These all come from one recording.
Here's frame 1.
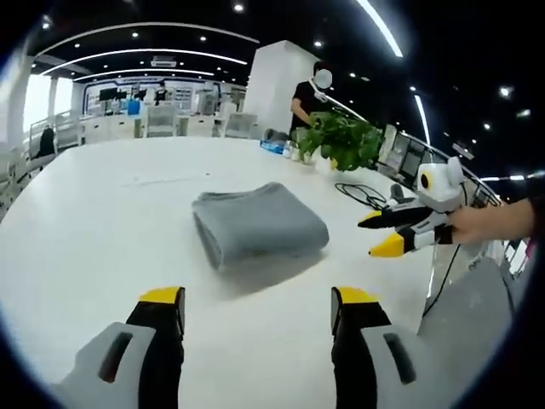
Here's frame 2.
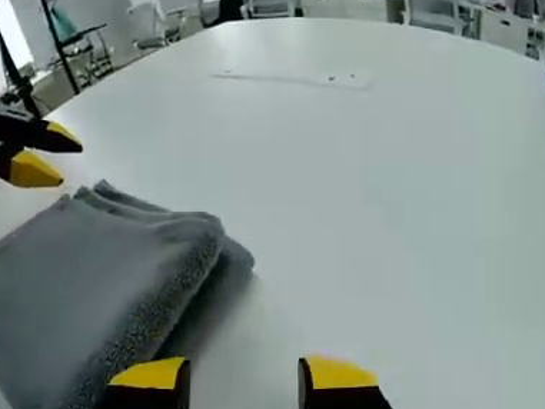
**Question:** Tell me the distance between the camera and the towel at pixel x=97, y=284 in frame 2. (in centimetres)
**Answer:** around 14.3 cm

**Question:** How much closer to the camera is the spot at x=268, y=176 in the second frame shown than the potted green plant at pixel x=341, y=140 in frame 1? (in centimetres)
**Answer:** 37.0 cm

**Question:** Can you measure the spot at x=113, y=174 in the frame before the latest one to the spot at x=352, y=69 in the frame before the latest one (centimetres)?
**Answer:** around 458.9 cm

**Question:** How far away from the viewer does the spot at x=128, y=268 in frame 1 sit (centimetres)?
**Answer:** around 17.4 cm

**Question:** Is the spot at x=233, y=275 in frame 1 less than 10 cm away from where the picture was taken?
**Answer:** no

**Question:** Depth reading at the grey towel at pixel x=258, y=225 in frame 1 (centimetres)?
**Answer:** around 23.6 cm

